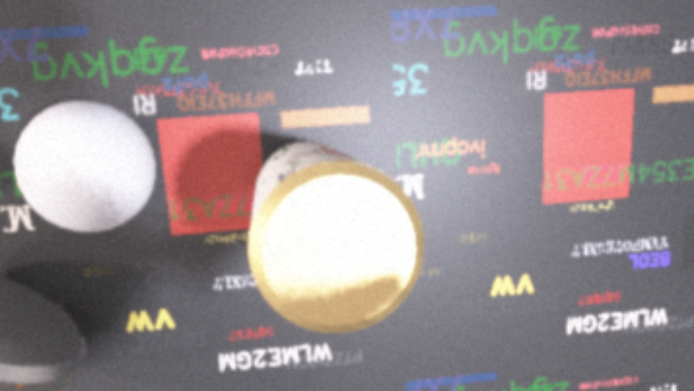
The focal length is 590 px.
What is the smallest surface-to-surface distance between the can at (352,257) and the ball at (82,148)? 4.6cm
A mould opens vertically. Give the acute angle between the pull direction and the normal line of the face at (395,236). 0 degrees
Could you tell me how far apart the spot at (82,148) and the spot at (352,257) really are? 12.8cm
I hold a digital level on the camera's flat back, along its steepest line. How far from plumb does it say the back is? 79 degrees
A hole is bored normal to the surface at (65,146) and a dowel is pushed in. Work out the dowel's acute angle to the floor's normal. 22 degrees
